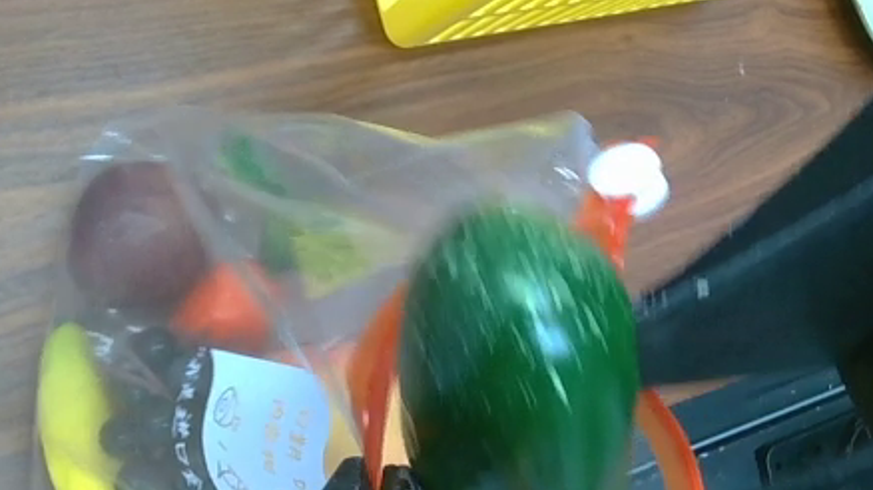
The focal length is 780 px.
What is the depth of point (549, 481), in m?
0.13
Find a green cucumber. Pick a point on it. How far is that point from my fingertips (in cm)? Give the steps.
Where the fingertips would meet: pixel (378, 477), depth ≈ 14.8 cm
Green cucumber: pixel (517, 337), depth ≈ 12.6 cm
Ahead = object depth - fingertip depth = 12.6 - 14.8 = -2.2 cm
Right of the fingertips ≈ 2.4 cm
Down from the fingertips ≈ -2.6 cm
Straight-line distance = √(ahead² + right² + down²) = √((-2.2)² + 2.4² + (-2.6)²) = 4.2 cm
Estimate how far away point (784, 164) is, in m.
0.54
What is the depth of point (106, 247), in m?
0.34
